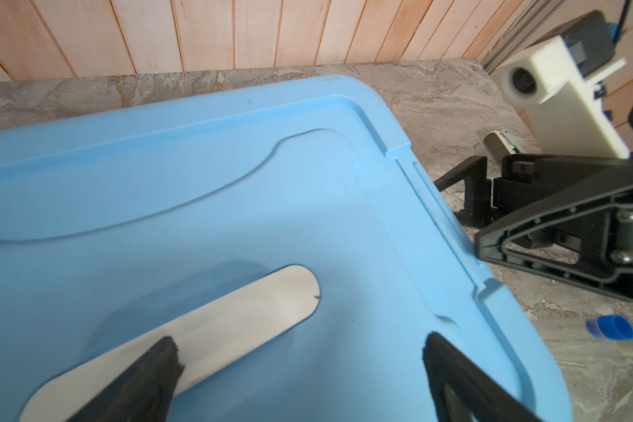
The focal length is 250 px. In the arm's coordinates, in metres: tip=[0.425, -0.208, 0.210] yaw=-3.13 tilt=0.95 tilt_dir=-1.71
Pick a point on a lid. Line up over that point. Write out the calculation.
Lid: at (220, 176)
Going straight down, the gripper lands at: (288, 349)
Offset right in the image: about -0.039 m
Offset up in the image: about 0.078 m
Image right, in the arm's axes = (cos(yaw), sin(yaw)) = (cos(-3.13), sin(-3.13)) = (-1.000, -0.012)
Image up, in the arm's axes = (-sin(yaw), cos(yaw)) = (0.012, -1.000)
Move = offset right * image right + offset up * image up = -0.039 * (-1.000, -0.012) + 0.078 * (0.012, -1.000) = (0.040, -0.078) m
Goal = tip + move = (0.425, -0.208) + (0.040, -0.078) = (0.465, -0.286) m
Length of the move = sqrt(0.040^2 + (-0.078)^2) = 0.088 m
Lined up already (within 0.02 m)? 0.088 >= 0.02, so no
